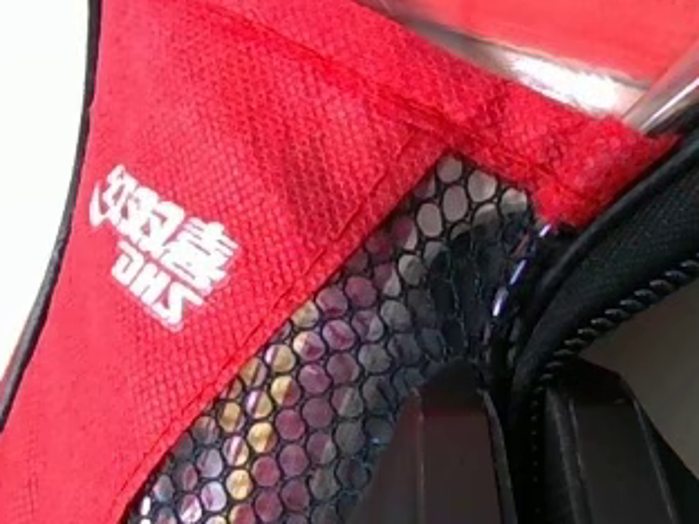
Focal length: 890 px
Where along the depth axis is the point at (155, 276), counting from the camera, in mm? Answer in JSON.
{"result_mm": 118}
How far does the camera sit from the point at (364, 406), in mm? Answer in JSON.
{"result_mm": 98}
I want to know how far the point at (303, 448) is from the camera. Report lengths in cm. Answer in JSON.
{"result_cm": 10.2}
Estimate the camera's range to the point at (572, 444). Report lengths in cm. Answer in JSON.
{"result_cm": 7.1}
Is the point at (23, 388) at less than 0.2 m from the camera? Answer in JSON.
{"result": true}
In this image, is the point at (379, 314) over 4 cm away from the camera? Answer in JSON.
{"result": true}
